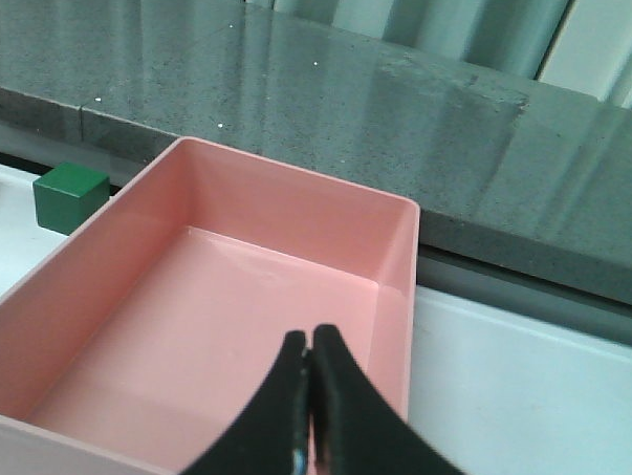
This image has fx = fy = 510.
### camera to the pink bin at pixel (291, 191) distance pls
19.7 in

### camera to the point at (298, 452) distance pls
2.7 in

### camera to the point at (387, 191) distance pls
20.2 in

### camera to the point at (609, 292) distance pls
20.0 in

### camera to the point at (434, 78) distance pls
34.4 in

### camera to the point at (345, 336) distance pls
18.3 in

